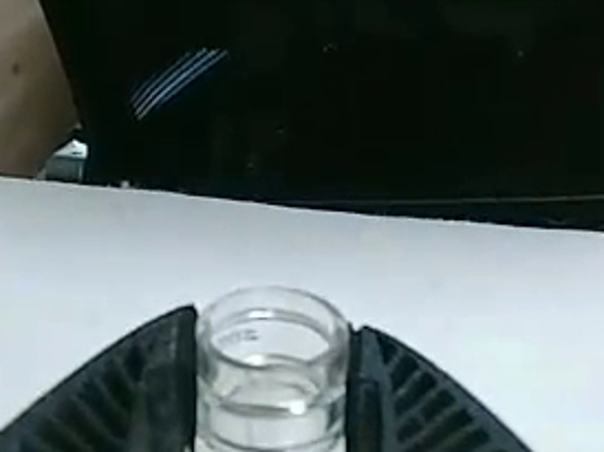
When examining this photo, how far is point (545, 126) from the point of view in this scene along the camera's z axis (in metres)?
0.471

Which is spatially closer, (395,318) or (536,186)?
(395,318)

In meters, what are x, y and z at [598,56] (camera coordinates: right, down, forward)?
(0.132, -0.075, 0.441)

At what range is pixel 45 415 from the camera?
0.364ft

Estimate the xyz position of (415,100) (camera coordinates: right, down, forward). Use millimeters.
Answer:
(55, -61, 479)

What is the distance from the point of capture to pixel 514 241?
37.2 cm

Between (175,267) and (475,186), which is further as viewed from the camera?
(475,186)

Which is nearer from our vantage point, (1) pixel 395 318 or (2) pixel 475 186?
(1) pixel 395 318

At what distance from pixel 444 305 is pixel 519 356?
0.035m

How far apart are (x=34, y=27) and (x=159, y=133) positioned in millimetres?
843

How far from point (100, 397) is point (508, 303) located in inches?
9.44

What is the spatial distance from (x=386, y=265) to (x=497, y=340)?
0.184 ft

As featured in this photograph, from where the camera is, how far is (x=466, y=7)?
1.443 ft

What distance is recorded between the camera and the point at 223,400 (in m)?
0.134

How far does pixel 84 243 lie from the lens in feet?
1.233

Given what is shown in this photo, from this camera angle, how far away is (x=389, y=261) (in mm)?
362

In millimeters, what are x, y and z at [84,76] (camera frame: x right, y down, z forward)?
(-122, -84, 558)

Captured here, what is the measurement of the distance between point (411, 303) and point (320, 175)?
0.642ft

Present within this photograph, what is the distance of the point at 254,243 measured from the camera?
0.374 m

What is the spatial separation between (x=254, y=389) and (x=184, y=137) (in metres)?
0.424

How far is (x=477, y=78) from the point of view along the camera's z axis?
462 millimetres
